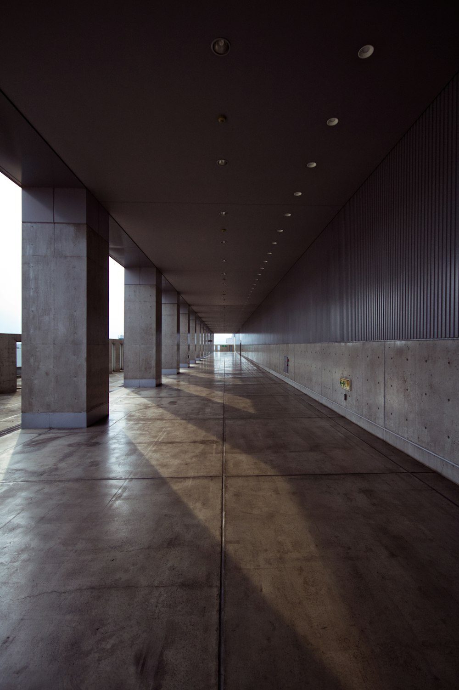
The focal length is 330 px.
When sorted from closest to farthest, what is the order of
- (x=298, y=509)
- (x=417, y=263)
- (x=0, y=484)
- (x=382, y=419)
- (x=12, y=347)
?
(x=298, y=509)
(x=0, y=484)
(x=417, y=263)
(x=382, y=419)
(x=12, y=347)

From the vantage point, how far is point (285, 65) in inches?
183

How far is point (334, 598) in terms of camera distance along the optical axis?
2.65 meters

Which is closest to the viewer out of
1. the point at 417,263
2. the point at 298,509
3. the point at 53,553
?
the point at 53,553

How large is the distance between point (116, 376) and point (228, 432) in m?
14.7

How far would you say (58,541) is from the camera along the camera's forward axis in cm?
344

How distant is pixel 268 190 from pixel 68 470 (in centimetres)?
745

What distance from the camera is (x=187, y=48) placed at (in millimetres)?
4406

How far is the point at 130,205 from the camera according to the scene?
917cm

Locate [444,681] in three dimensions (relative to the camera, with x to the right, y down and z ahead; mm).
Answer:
(1306, 2046, 2012)

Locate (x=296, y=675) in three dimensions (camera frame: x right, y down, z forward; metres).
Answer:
(0.41, 2.04, 2.04)

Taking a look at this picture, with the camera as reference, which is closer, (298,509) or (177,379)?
(298,509)

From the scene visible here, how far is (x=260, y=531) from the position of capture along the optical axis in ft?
11.8

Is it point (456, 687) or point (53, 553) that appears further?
point (53, 553)

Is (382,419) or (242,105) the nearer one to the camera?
(242,105)

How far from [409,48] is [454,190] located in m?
1.98

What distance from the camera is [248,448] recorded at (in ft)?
21.2

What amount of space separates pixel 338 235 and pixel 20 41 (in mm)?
8181

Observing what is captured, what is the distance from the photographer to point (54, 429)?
26.8 ft

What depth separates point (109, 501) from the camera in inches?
170

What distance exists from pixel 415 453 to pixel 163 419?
19.7ft

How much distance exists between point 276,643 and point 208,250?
12.6 metres

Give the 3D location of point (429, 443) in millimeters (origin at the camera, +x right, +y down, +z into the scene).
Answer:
(3300, 1614, 5445)
